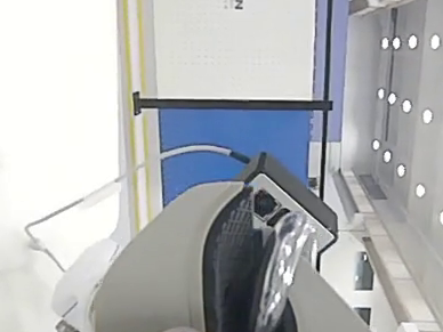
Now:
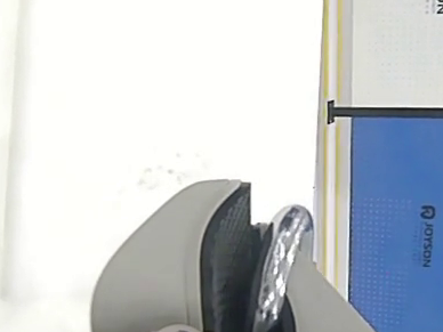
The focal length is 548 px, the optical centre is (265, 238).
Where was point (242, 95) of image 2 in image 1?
[34, 88]
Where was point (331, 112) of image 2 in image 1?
[137, 103]
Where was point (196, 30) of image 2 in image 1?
out of view
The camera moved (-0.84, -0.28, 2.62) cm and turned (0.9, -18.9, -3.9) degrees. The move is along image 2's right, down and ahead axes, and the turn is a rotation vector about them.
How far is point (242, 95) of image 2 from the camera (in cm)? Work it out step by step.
In image 1: (34, 88)
Lens distortion: small
Without the rotation = (34, 88) rotated by (-0.9, 18.9, 3.9) degrees = (237, 100)
Parallax in x = 237 - 242 = -5 px, too small to triangulate
Estimated depth ≈ 51.3 cm
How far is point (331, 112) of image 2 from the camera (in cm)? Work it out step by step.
In image 1: (137, 103)
Lens distortion: small
Without the rotation = (137, 103) rotated by (-0.9, 18.9, 3.9) degrees = (329, 113)
Parallax in x = 329 - 331 = -2 px, too small to triangulate
Estimated depth ≈ 324.8 cm
